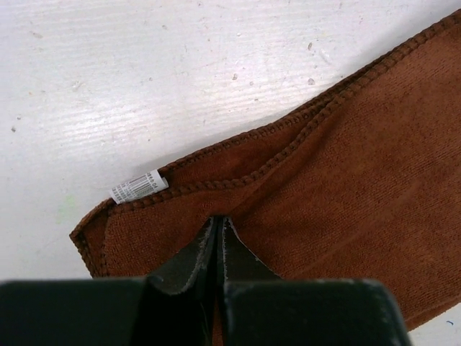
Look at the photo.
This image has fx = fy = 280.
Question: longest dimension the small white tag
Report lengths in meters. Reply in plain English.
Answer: At full length, the small white tag measures close to 0.026m.

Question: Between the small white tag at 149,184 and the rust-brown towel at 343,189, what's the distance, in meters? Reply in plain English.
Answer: The distance separating the small white tag at 149,184 and the rust-brown towel at 343,189 is roughly 0.100m.

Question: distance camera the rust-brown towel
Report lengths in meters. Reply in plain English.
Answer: The rust-brown towel is at a depth of 0.148m.

